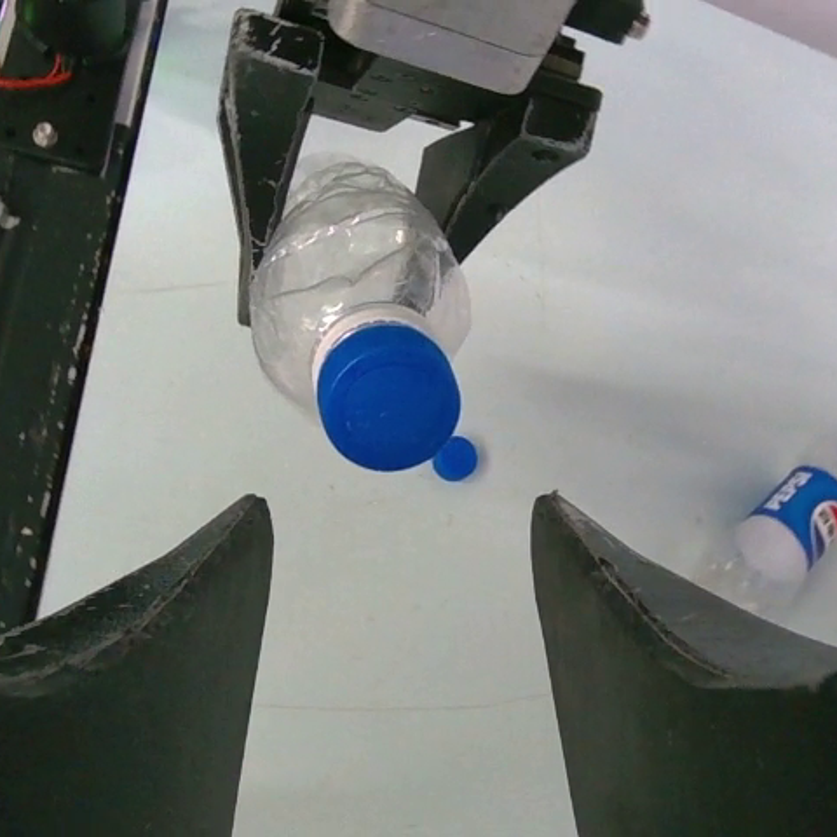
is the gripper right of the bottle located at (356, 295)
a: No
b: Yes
b
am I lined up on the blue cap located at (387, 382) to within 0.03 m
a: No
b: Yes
b
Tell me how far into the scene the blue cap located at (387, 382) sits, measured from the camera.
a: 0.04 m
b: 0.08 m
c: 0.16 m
c
